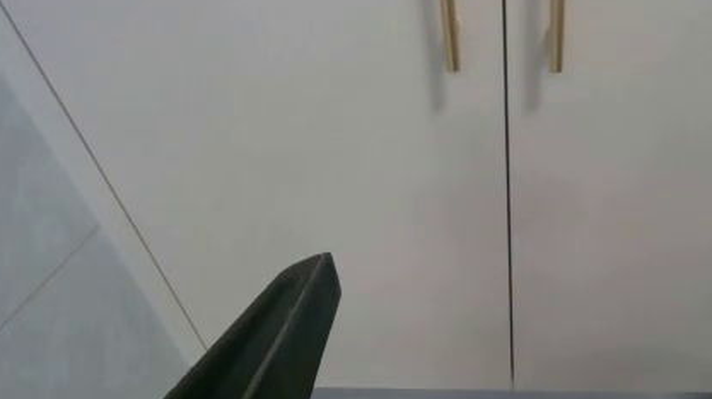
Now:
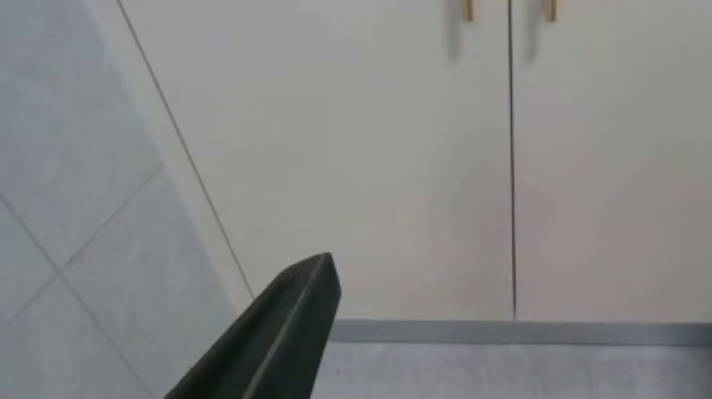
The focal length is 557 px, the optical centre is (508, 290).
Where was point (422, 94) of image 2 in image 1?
[400, 152]
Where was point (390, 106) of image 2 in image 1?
[362, 165]
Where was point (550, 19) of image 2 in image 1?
[555, 69]
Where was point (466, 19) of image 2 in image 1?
[452, 70]
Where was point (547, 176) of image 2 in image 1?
[550, 241]
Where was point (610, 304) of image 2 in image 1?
[621, 373]
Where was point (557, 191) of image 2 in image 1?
[562, 258]
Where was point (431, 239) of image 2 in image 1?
[415, 307]
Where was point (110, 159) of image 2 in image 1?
[22, 233]
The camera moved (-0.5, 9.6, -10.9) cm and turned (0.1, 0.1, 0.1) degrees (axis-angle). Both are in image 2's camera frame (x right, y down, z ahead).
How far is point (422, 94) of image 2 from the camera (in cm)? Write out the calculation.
In image 1: (400, 152)
Lens distortion: small
With the camera's turn undone = (400, 152) rotated by (-0.1, -0.1, -0.1) degrees = (399, 153)
Disparity in y = 153 - 94 = 59 px
Pixels from centre = 153 - 290 = -137 px
Depth = (focal length * move down - pixels from centre * move ahead) / disparity = (557 * 9.6 - (-137) * (-10.9)) / 59 = (5347.2 - 1493.3) / 59 = 3853.9 / 59 = 65.3 cm
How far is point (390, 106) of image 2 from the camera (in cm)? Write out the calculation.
In image 1: (362, 165)
Lens distortion: small
With the camera's turn undone = (362, 165) rotated by (-0.1, -0.1, -0.1) degrees = (361, 166)
Disparity in y = 166 - 106 = 60 px
Pixels from centre = 166 - 290 = -124 px
Depth = (focal length * move down - pixels from centre * move ahead) / disparity = (557 * 9.6 - (-124) * (-10.9)) / 60 = (5347.2 - 1351.6) / 60 = 3995.6 / 60 = 66.6 cm
